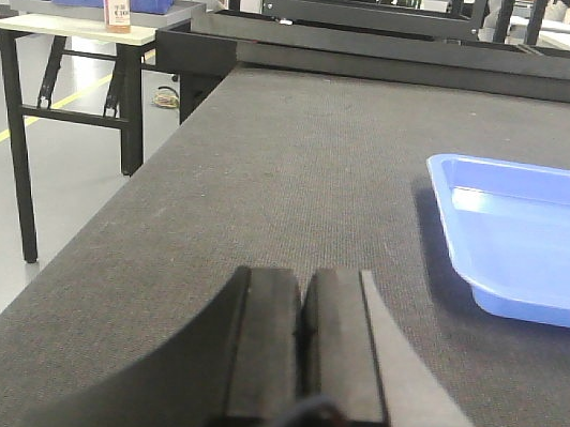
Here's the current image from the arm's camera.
Q1. Point (177, 369) — depth?
A1. Approximately 77 mm

Q2. Point (188, 342) — depth?
A2. Approximately 85 mm

Q3. Point (235, 338) — depth?
A3. Approximately 85 mm

Q4. Point (245, 200) — depth?
A4. Approximately 486 mm

Q5. Point (234, 299) — depth?
A5. Approximately 98 mm

Q6. Point (479, 92) — depth?
A6. Approximately 949 mm

Q7. What's the camera's distance to point (379, 414)?
A7. Approximately 72 mm

